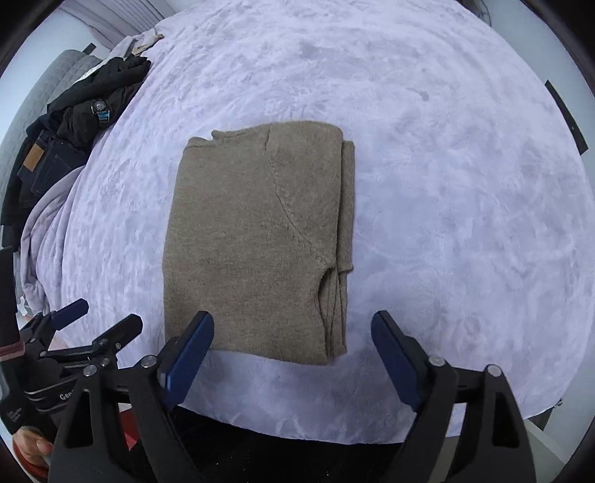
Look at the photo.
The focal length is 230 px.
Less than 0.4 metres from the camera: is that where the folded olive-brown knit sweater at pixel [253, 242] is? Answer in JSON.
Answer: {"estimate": true}
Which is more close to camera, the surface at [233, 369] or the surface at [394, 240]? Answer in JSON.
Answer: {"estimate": "surface at [394, 240]"}
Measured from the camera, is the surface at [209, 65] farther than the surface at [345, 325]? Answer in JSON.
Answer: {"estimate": true}
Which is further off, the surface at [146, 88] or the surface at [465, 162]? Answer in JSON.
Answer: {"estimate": "surface at [146, 88]"}
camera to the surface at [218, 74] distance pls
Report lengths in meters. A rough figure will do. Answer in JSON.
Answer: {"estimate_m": 0.34}
